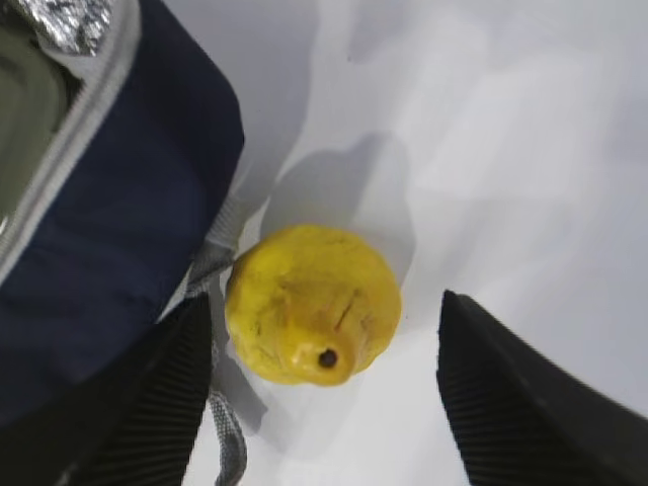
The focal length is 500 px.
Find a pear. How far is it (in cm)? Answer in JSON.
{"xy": [312, 303], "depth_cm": 19.5}
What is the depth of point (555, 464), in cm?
6.5
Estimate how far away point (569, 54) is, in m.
0.241
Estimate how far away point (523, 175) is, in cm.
24.4
